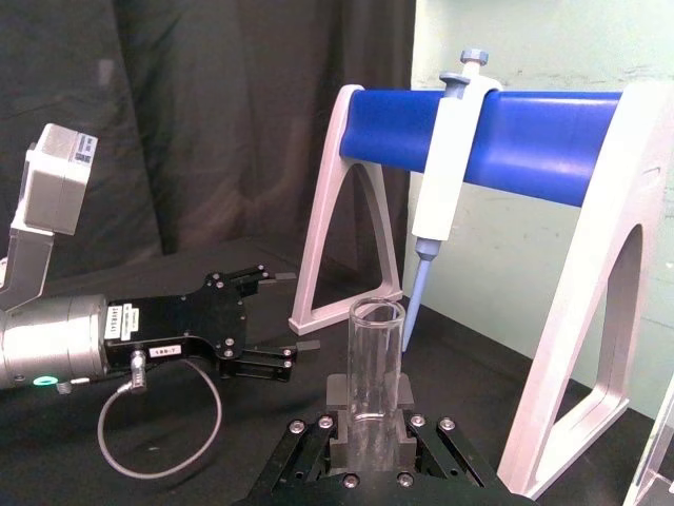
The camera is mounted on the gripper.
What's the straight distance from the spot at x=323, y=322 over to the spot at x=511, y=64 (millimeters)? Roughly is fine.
518 millimetres
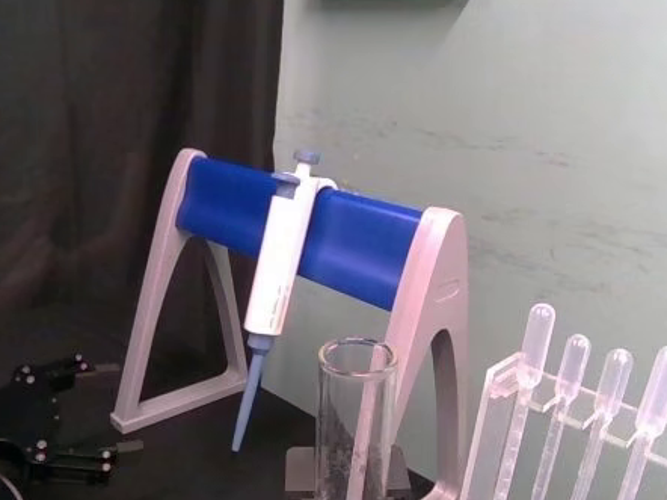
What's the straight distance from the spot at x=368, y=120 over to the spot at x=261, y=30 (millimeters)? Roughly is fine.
213 millimetres
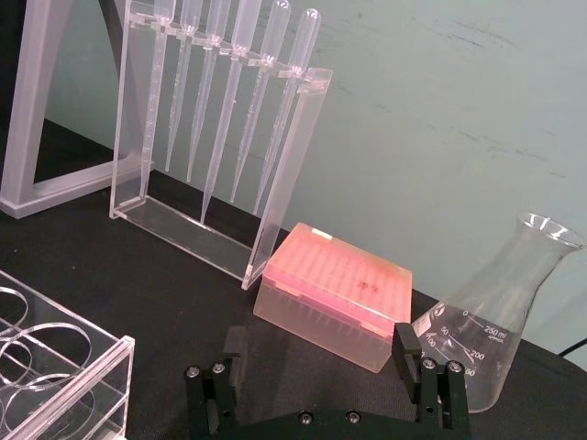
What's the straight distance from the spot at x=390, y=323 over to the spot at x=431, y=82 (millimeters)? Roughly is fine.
451 millimetres
